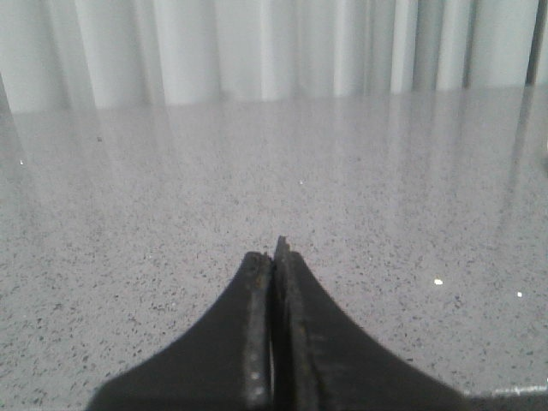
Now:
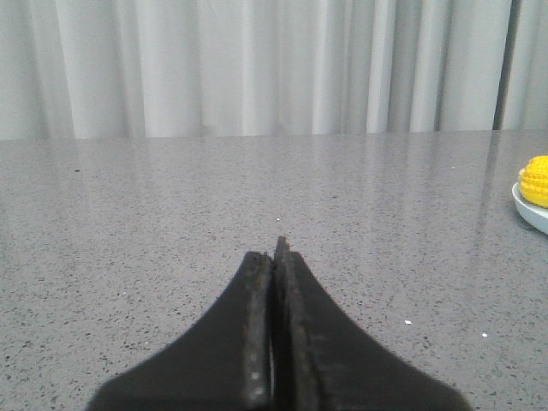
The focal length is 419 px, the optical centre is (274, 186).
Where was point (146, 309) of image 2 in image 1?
[172, 272]
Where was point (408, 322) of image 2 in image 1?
[438, 282]
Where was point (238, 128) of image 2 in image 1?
[258, 93]
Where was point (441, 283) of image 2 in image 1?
[472, 243]
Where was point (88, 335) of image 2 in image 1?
[117, 297]
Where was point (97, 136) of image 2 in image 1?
[117, 105]
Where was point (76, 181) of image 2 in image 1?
[99, 149]
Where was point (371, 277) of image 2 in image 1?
[398, 238]
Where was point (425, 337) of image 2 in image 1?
[456, 297]
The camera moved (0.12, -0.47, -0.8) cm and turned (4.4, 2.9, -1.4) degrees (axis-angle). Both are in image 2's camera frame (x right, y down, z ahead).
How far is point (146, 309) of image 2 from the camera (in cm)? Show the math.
Same point in image 1: (172, 272)
Lens distortion: small
Corrected for the turn = (172, 272) rotated by (-4.4, -2.9, 1.4) degrees = (144, 305)
Disparity in y = 305 - 309 = -4 px, too small to triangulate
Depth: about 28.0 cm
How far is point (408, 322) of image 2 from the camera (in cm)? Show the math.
Same point in image 1: (438, 282)
Lens distortion: small
Corrected for the turn = (438, 282) rotated by (-4.4, -2.9, 1.4) degrees = (414, 318)
Disparity in x = 414 - 408 = 6 px, too small to triangulate
Depth: about 26.2 cm
